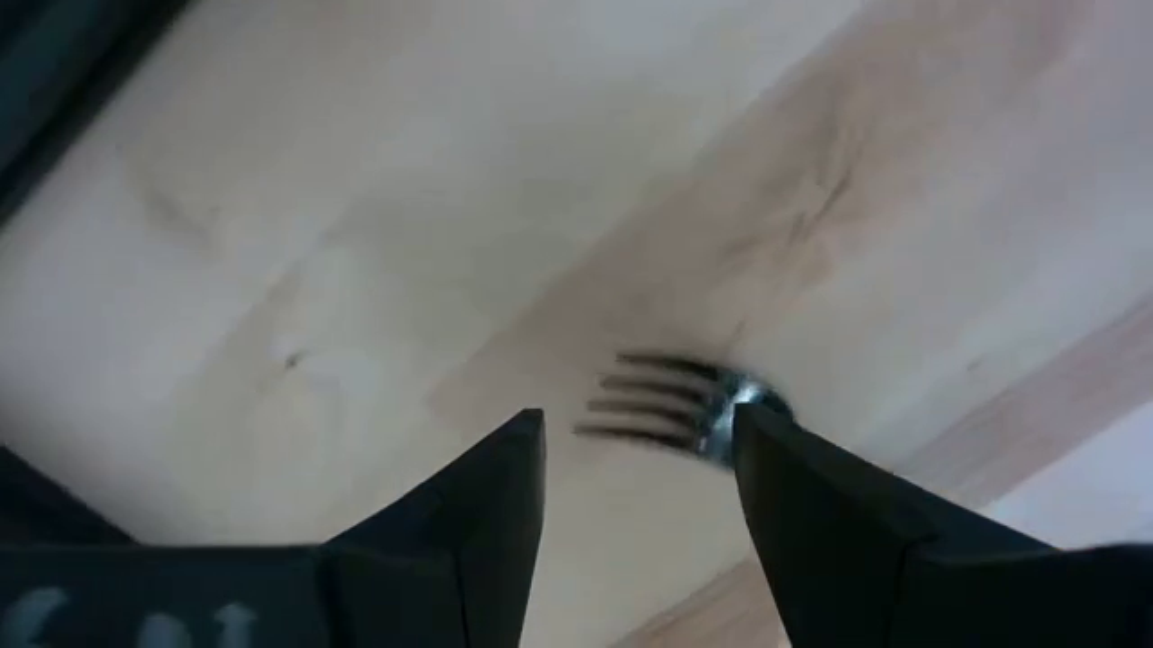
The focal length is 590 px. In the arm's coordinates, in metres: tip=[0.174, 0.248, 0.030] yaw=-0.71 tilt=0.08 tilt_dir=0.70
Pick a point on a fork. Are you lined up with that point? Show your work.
Fork: at (678, 393)
Where the gripper would land: (620, 364)
Offset right in the image: about 0.015 m
Offset up in the image: about -0.008 m
Image right, in the arm's axes = (cos(yaw), sin(yaw)) = (cos(-0.71), sin(-0.71)) = (0.758, -0.652)
Image up, in the arm's axes = (-sin(yaw), cos(yaw)) = (0.652, 0.758)
Move = offset right * image right + offset up * image up = 0.015 * (0.758, -0.652) + (-0.008) * (0.652, 0.758) = (0.006, -0.016) m
Goal = tip + move = (0.174, 0.248) + (0.006, -0.016) = (0.180, 0.232) m
Distance to move = sqrt(0.006^2 + (-0.016)^2) = 0.017 m
Lined up (within 0.02 m)? 0.017 < 0.02, so yes
